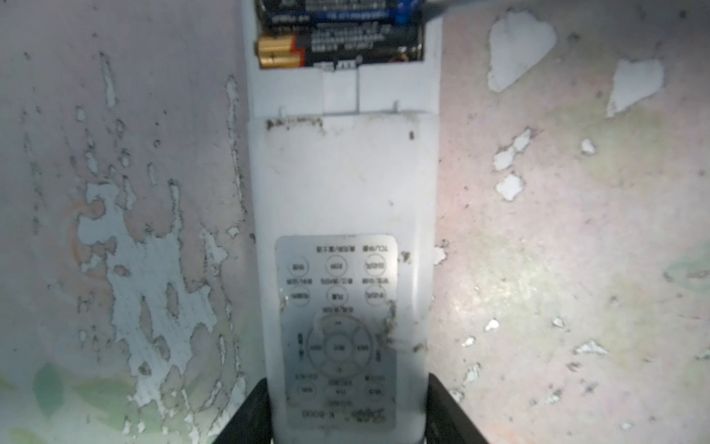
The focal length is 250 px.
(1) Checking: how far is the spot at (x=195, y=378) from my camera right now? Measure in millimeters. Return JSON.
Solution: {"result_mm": 106}
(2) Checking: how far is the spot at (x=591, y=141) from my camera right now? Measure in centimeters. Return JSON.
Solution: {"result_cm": 7.7}
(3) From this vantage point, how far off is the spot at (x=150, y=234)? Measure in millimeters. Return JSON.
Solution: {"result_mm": 96}
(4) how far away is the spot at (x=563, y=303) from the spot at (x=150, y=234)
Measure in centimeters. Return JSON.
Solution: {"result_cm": 15.3}
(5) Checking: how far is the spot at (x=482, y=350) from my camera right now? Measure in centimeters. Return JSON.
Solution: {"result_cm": 9.2}
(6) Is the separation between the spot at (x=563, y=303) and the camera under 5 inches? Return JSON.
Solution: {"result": true}
